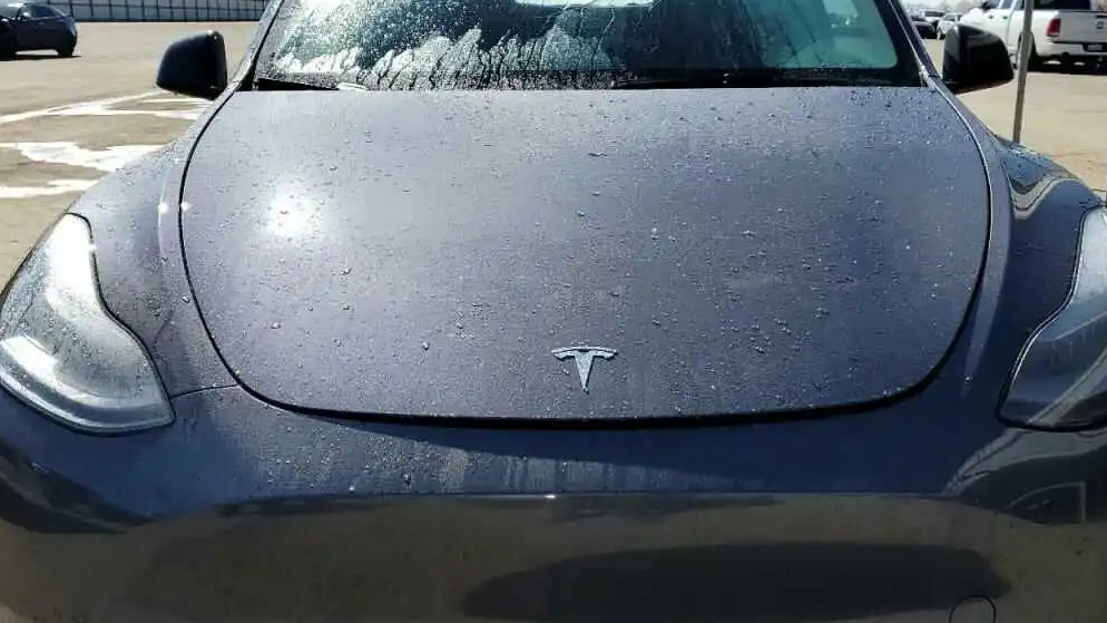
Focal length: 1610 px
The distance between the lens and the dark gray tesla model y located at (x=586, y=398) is 96 inches.
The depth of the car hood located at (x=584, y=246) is 110 inches.
